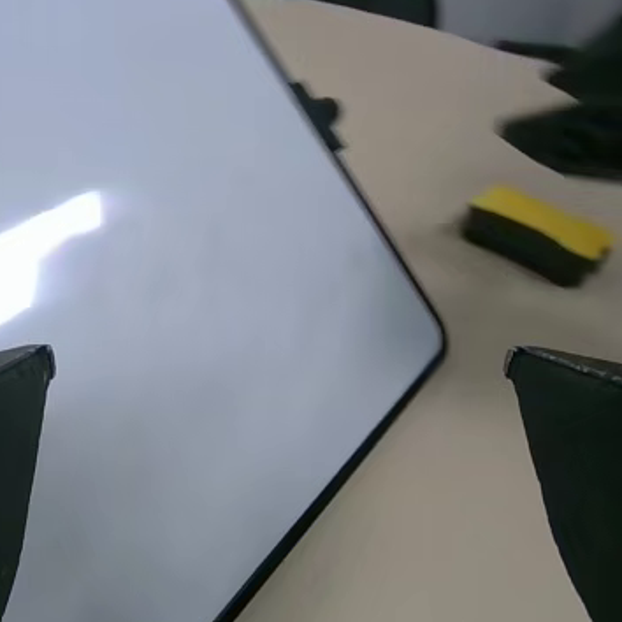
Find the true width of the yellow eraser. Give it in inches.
1.4 inches

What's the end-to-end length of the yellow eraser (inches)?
2.7 inches

